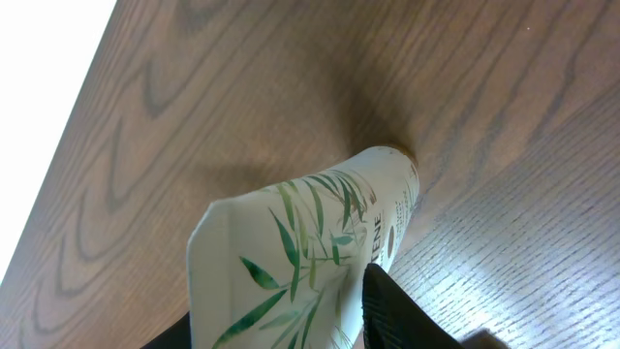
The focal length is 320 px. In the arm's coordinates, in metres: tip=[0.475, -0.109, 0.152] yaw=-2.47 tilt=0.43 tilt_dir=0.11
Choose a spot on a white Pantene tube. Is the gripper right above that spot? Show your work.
White Pantene tube: pixel (248, 260)
Going straight down, the gripper lands at: (384, 179)
Offset right in the image ≈ 0.000 m
Offset up in the image ≈ 0.024 m, after correcting for the viewing angle (in raw pixels, the point is below the landing spot)
Image right, in the arm's axes = (cos(yaw), sin(yaw)) = (cos(-2.47), sin(-2.47)) = (-0.783, -0.622)
Image up, in the arm's axes = (-sin(yaw), cos(yaw)) = (0.622, -0.783)
Move = offset right * image right + offset up * image up = 0.000 * (-0.783, -0.622) + 0.024 * (0.622, -0.783) = (0.015, -0.019) m
New position = tip + move = (0.475, -0.109) + (0.015, -0.019) = (0.490, -0.128) m
Length of the move = sqrt(0.015^2 + (-0.019)^2) = 0.024 m
Lined up (within 0.02 m)? 0.024 >= 0.02, so no
